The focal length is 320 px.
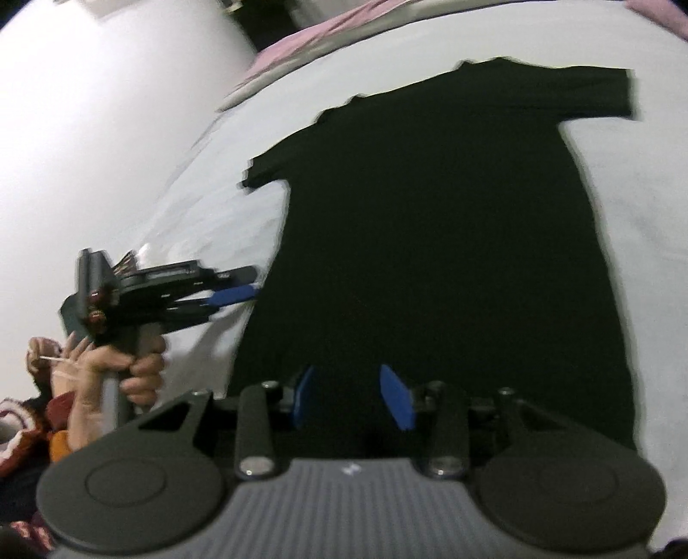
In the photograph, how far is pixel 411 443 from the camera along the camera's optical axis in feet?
0.558

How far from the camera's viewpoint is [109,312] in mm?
242

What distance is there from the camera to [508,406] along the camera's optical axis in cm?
7.8

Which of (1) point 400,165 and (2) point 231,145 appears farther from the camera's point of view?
(2) point 231,145

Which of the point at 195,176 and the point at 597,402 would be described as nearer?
the point at 597,402

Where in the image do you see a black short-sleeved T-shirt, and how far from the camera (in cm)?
(438, 240), 26.2 cm

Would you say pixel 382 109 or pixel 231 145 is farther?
pixel 231 145

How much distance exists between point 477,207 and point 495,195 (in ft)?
0.071

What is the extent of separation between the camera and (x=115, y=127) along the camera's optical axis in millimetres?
1295

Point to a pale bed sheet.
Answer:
(645, 224)

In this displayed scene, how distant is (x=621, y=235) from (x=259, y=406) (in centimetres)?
26.0

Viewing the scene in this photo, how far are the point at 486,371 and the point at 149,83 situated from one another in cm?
229.6

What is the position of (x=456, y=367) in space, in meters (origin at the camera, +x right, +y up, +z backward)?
(0.071, -0.050, -0.202)

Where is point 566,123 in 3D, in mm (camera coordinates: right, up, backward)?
(234, 184, -249)

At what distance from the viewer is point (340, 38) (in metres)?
0.857

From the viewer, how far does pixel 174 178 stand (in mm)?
1074

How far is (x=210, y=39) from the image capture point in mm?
1648

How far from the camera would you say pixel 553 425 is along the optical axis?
66 mm

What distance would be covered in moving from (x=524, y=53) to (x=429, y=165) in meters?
0.330
